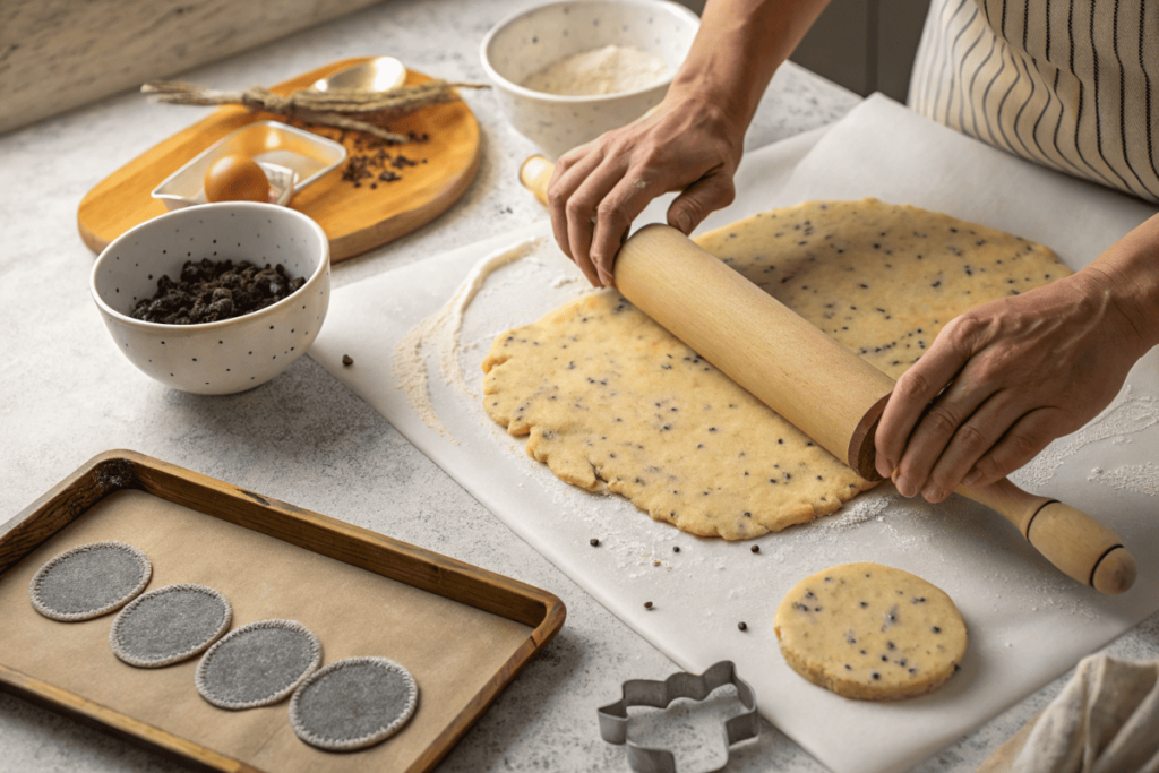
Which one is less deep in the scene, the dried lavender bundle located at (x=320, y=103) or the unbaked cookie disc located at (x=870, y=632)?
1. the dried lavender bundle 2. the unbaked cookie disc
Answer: 2
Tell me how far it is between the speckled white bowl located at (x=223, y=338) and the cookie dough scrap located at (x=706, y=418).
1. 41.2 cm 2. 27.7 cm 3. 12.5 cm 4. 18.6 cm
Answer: 2
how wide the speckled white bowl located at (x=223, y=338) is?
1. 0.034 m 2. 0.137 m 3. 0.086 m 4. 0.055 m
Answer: 2
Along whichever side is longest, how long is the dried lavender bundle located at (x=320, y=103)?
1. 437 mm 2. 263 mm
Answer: 2
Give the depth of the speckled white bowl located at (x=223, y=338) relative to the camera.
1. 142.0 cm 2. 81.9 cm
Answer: 2
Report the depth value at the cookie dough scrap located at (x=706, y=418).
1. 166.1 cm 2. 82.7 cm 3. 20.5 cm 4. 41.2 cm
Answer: 2
